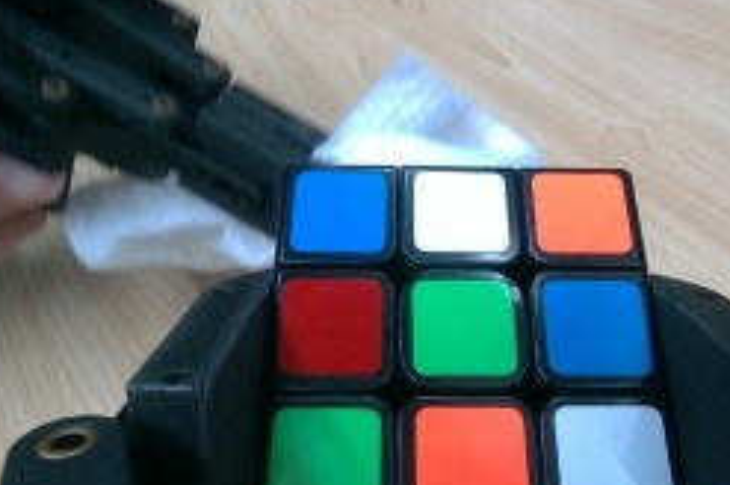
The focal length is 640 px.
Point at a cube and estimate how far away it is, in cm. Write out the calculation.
Pixel: (462, 353)
Opposite edges: (276, 359), (660, 359)
Apparent span = 660 - 276 = 384 px
Actual span: about 4.8 cm
Distance from the camera = focal length * actual span / apparent span = 640 * 4.8 / 384 = 8.0 cm
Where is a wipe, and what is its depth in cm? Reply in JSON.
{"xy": [418, 122], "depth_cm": 15.0}
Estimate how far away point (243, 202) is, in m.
0.155
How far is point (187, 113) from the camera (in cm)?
14.9
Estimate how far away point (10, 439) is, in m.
0.214
